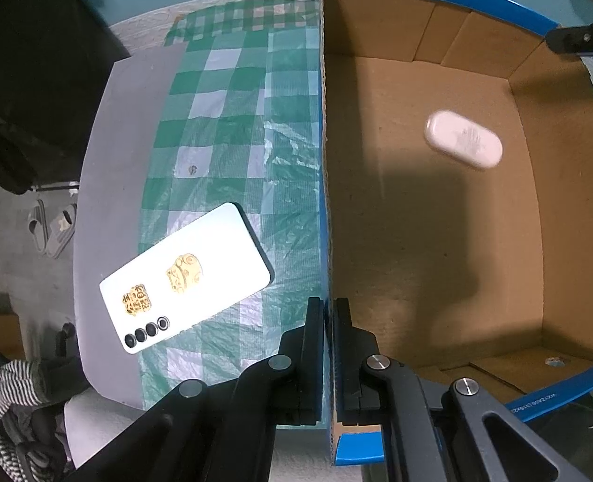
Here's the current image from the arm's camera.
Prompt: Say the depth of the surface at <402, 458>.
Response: 4.4 cm from the camera.

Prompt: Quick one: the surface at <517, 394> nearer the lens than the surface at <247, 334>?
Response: Yes.

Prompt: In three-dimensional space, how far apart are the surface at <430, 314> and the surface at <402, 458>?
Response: Approximately 19.1 cm.

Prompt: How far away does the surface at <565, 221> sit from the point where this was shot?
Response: Approximately 17.5 cm.

